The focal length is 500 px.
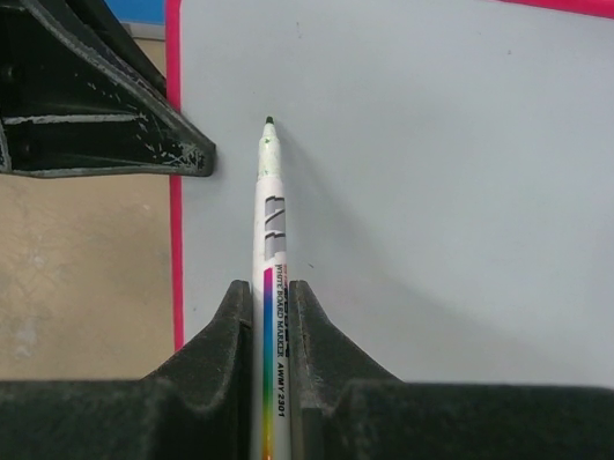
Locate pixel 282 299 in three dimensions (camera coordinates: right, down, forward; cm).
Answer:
(-0.6, 1.7, 12.4)

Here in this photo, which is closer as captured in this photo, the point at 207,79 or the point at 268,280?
the point at 268,280

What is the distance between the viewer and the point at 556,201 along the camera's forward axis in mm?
191

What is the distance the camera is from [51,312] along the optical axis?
386 mm

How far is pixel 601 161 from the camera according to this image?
17.8 cm

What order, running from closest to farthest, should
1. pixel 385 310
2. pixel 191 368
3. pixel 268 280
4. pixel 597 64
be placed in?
pixel 191 368 → pixel 268 280 → pixel 597 64 → pixel 385 310

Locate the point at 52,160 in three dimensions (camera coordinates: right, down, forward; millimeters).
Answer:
(-103, -28, 197)

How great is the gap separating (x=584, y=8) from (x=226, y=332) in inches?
5.55

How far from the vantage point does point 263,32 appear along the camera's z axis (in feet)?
0.583

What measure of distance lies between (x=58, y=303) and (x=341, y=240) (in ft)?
0.908

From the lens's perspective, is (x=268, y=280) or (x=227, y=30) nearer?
(x=268, y=280)

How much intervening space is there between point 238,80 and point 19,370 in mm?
315

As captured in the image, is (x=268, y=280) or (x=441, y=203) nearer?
(x=268, y=280)

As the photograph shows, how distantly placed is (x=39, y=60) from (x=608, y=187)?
0.688ft

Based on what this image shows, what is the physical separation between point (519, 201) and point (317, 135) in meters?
0.080

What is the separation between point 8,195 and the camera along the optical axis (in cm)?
42.0

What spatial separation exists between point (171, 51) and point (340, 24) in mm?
65

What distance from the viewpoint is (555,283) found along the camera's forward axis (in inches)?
8.33

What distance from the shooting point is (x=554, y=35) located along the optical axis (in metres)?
0.159

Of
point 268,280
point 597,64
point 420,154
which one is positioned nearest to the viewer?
point 268,280

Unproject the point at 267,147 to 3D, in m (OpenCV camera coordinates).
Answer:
(-0.014, -0.030, 0.183)

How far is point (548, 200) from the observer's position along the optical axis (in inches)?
7.55

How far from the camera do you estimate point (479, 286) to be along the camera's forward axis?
220mm
